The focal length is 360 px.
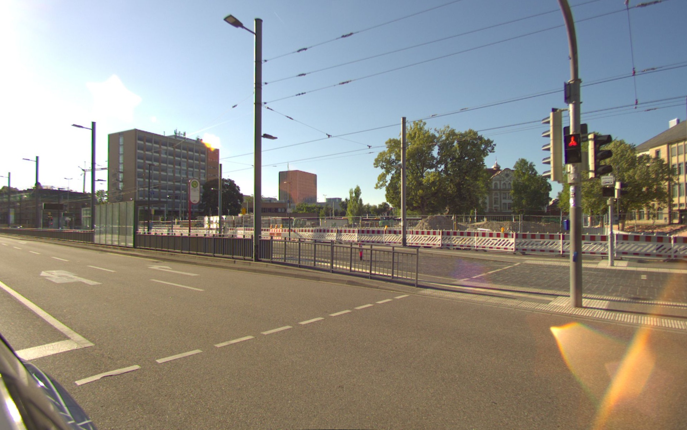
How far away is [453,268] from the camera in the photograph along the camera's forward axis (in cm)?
1447

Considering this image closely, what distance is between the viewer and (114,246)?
22.3 m

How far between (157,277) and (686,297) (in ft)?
47.3

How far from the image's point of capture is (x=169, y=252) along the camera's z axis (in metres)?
17.4

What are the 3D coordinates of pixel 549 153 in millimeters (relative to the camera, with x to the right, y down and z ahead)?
(4148, -1139, 7009)

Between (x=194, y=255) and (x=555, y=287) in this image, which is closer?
(x=555, y=287)

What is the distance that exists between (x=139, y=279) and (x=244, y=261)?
347 centimetres

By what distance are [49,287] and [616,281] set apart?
53.1 ft

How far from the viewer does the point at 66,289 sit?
9214 millimetres

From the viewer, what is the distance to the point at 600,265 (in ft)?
47.1

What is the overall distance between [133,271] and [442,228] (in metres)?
27.8

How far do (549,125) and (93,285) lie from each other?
12037 mm

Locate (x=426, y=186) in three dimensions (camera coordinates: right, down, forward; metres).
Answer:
(15.45, -4.70, 62.31)

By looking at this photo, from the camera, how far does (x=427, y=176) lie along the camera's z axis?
2498 inches

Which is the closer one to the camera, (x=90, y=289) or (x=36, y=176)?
(x=90, y=289)

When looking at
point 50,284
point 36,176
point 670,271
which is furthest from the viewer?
point 36,176

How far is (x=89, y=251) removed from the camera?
2474 centimetres

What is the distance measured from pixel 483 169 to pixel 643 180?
79.9ft

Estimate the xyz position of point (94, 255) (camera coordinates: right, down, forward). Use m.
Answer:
(-15.54, 2.56, 22.80)

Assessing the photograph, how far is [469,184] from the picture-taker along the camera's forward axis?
62318mm

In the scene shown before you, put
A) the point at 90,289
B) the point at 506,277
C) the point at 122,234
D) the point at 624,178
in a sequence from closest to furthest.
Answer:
1. the point at 90,289
2. the point at 506,277
3. the point at 122,234
4. the point at 624,178

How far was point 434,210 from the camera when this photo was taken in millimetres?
68666

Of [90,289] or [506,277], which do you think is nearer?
[90,289]
